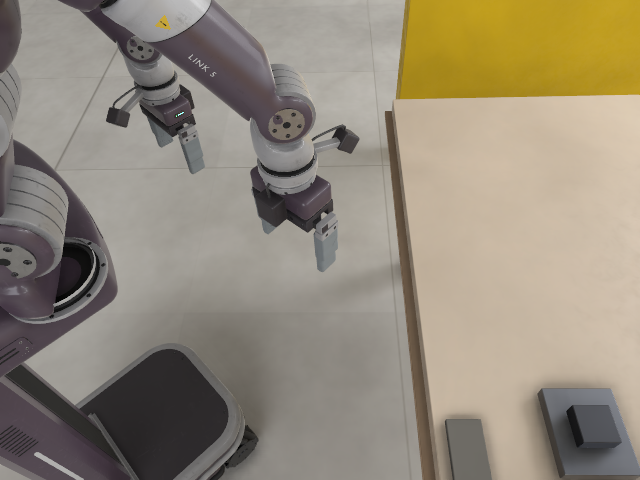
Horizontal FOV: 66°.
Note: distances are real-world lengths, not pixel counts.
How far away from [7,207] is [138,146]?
2126 millimetres

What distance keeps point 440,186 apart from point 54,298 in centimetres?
89.0

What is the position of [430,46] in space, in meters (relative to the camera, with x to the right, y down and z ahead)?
(0.424, -0.742, 1.873)

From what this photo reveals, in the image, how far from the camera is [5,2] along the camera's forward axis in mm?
362

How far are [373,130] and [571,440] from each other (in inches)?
75.62

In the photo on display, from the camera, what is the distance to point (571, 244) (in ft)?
3.523

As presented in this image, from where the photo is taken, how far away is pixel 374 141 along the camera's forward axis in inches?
96.06

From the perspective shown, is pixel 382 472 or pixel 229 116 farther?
pixel 229 116

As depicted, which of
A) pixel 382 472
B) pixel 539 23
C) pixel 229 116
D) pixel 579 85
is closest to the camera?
pixel 382 472

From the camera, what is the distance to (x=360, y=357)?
1719 millimetres

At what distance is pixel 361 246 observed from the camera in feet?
6.652

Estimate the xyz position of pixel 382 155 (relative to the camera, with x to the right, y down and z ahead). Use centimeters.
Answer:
(30.4, -41.0, 237.3)

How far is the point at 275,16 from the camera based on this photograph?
3.275 metres

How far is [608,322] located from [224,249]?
4.791 feet

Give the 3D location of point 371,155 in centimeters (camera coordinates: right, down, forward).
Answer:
(25.0, -41.1, 237.6)

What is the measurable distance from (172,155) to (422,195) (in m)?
1.617

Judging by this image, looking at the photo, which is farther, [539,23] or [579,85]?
[579,85]

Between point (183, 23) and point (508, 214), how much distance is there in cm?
93.1

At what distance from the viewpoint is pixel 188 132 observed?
2.656ft

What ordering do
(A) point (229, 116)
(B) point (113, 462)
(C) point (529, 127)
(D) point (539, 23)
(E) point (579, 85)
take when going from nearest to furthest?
(B) point (113, 462), (C) point (529, 127), (D) point (539, 23), (E) point (579, 85), (A) point (229, 116)

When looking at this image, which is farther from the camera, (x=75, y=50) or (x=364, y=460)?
(x=75, y=50)

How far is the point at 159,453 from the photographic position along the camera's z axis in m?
1.303

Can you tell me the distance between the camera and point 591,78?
1.968m
